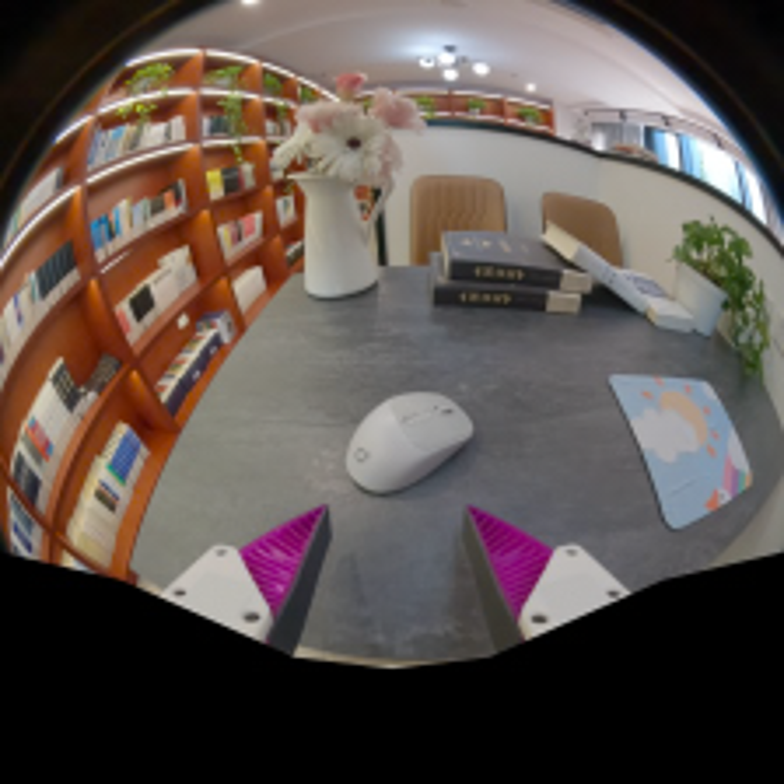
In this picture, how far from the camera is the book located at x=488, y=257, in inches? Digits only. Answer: 16.0
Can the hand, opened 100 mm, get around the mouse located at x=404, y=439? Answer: yes
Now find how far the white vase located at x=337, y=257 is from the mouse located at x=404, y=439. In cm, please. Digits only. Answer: 33.8
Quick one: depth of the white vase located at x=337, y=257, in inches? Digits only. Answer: 17.2
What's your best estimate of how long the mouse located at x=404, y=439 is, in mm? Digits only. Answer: 97
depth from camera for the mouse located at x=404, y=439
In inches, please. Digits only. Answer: 8.6
